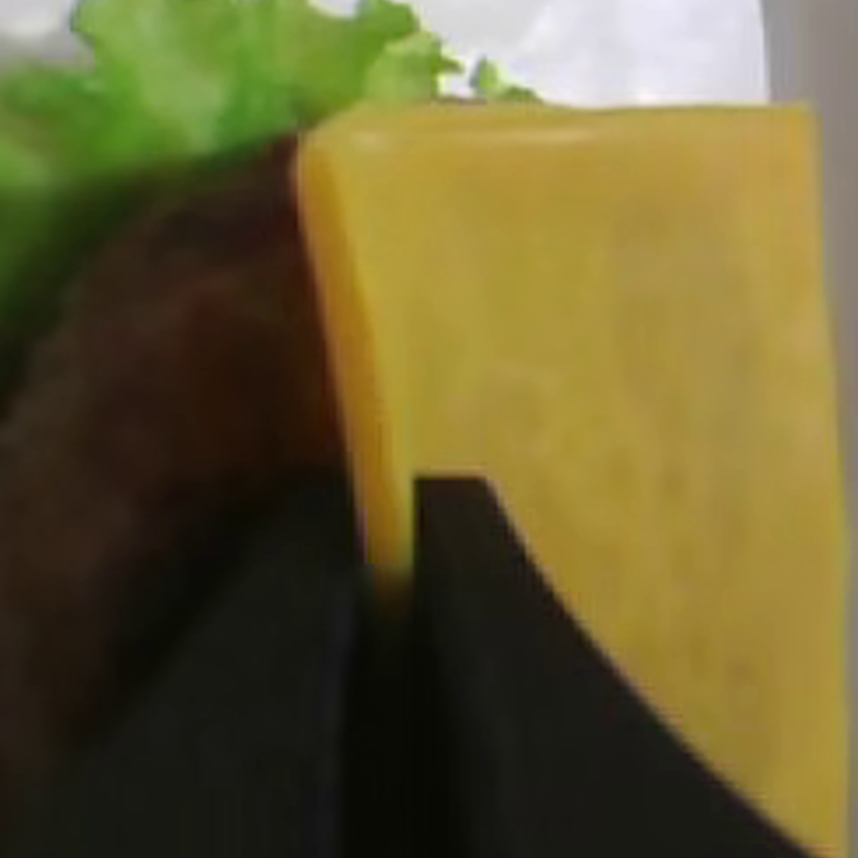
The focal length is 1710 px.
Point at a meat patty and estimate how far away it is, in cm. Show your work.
Location: (113, 499)
Opposite edges: (22, 381), (210, 559)
Apparent span = sqrt((210 - 22)**2 + (559 - 381)**2) = 259 px
Actual span ~ 1.9 cm
Depth = focal length * actual span / apparent span = 1710 * 1.9 / 259 = 12.5 cm
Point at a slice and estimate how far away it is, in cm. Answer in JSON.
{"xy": [604, 355], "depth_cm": 14.6}
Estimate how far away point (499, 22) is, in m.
0.200
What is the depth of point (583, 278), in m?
0.144
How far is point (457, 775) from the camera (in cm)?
8.1
